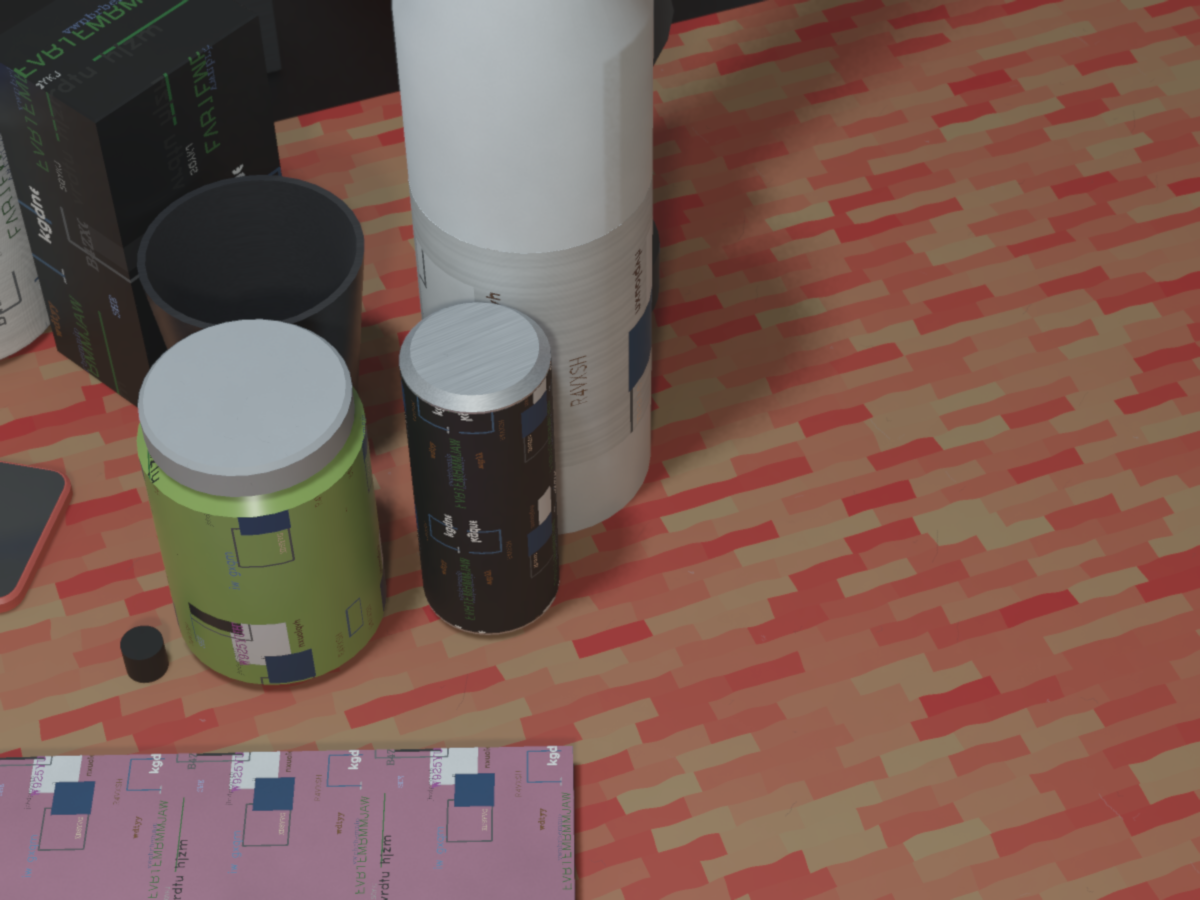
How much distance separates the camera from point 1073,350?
1.015m

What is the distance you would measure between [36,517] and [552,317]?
23.7cm

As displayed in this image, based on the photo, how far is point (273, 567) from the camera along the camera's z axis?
0.845m

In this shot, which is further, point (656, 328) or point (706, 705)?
point (656, 328)

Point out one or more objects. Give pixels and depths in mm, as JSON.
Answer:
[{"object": "can", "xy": [482, 465], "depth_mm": 840}, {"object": "cap", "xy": [144, 654], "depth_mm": 895}]

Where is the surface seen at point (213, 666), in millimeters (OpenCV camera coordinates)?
(-145, 81, 899)

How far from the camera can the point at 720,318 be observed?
40.54 inches

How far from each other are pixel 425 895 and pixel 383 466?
210mm

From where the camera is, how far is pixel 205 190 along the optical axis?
0.927m

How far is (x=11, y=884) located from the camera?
2.733 feet

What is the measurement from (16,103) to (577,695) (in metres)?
0.308

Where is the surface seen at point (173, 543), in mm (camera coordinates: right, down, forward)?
(-152, 33, 852)

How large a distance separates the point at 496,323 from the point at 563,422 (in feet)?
0.241

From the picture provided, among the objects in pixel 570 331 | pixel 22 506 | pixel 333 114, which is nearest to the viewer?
pixel 570 331

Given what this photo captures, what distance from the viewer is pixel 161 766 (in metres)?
0.865

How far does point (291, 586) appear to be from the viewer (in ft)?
2.807

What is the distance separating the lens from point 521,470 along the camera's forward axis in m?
0.849
